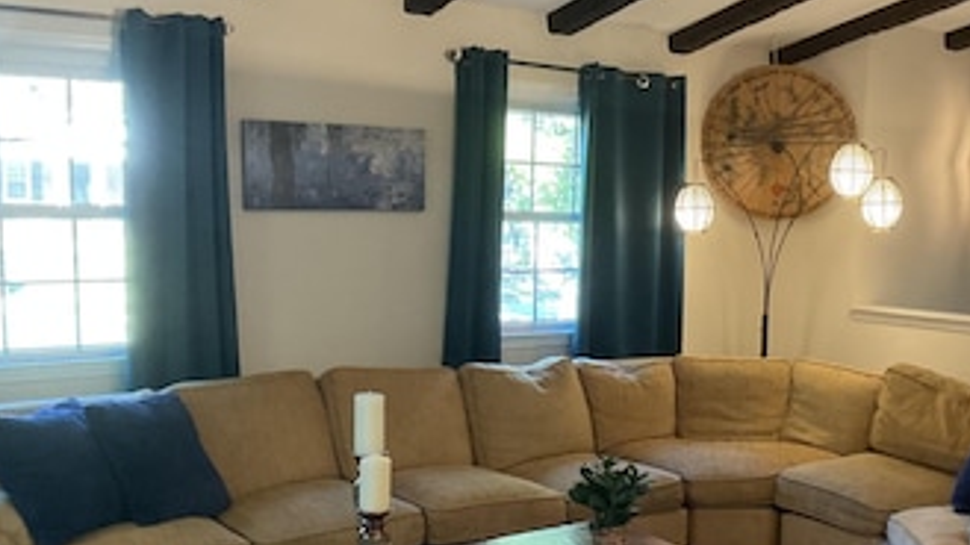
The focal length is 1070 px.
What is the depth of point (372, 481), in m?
2.549
